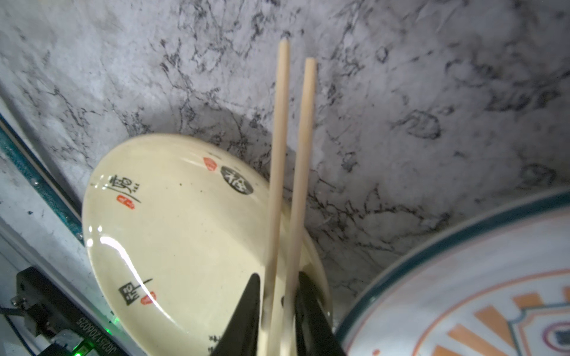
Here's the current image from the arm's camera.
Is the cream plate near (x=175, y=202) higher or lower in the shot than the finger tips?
Higher
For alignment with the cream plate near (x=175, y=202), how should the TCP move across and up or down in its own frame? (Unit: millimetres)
Left 58 millimeters, up 25 millimeters
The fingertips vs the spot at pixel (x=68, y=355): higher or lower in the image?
Higher
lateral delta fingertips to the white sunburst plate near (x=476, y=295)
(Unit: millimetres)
Right 74 millimeters
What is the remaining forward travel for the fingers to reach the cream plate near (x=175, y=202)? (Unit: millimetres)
29 millimeters
